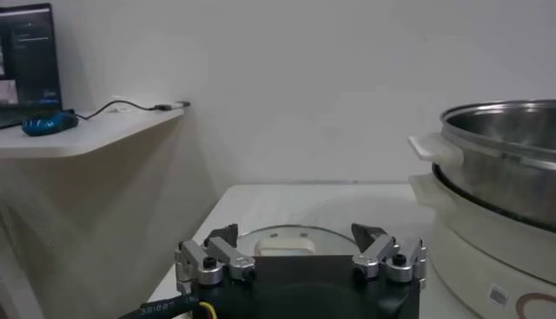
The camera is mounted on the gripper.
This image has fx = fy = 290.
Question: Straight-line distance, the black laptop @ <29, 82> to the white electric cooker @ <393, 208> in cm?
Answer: 89.6

